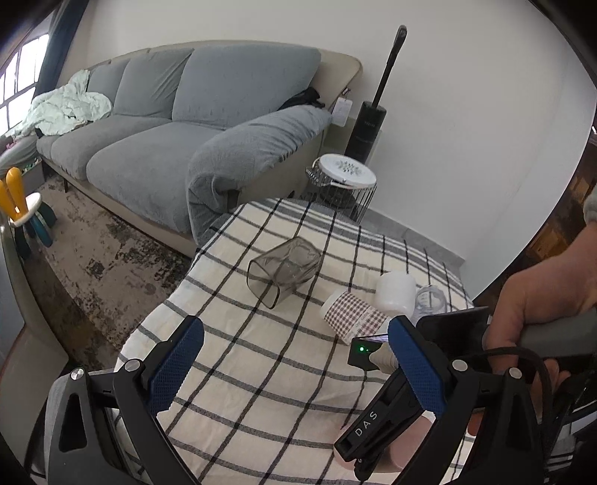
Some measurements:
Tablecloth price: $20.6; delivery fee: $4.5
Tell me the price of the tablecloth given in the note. The tablecloth's price is $20.6.
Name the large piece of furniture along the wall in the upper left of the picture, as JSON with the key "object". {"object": "sofa"}
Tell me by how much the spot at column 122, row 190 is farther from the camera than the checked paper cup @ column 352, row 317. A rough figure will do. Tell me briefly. Roughly 32 cm farther from the camera.
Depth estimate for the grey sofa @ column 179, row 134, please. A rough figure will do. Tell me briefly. The depth is 83 cm.
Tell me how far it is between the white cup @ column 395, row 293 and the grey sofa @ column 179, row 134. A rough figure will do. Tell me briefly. About 103 cm, straight-line.
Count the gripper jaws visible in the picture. Two jaws
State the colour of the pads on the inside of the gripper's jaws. The pads on the gripper's jaws are blue.
